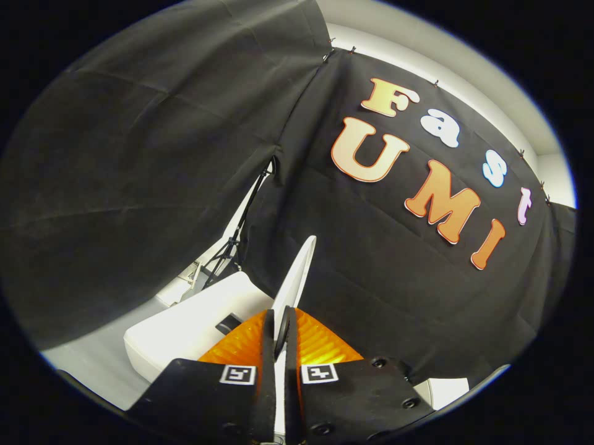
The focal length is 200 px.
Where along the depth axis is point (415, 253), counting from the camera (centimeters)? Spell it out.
eighty-six centimetres
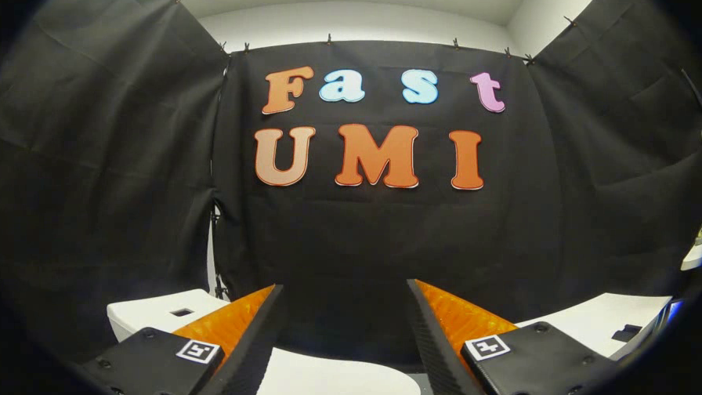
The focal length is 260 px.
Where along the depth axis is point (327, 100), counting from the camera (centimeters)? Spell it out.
one hundred twenty-seven centimetres
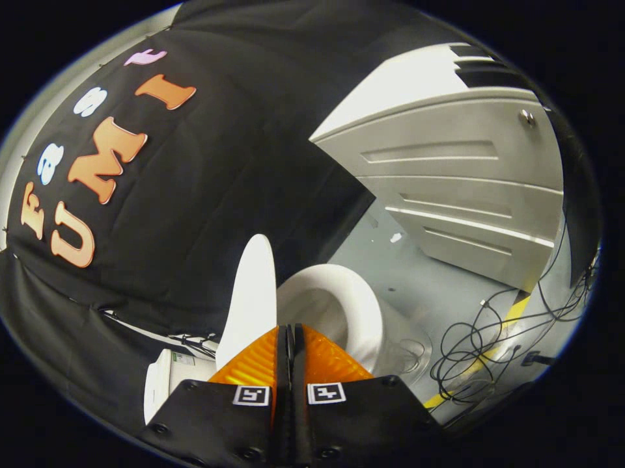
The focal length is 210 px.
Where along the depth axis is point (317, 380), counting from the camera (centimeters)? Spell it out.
eight centimetres
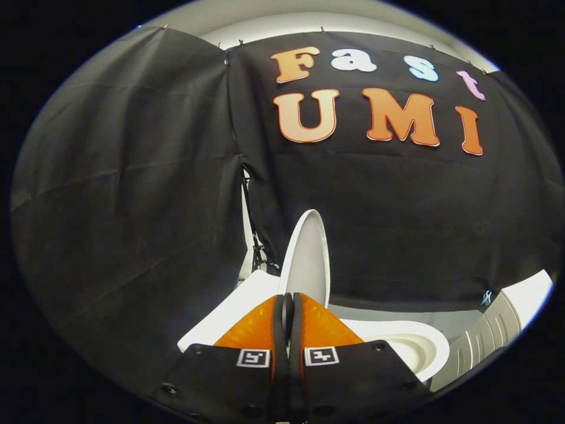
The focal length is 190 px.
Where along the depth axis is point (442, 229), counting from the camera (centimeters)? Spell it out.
seventy-five centimetres
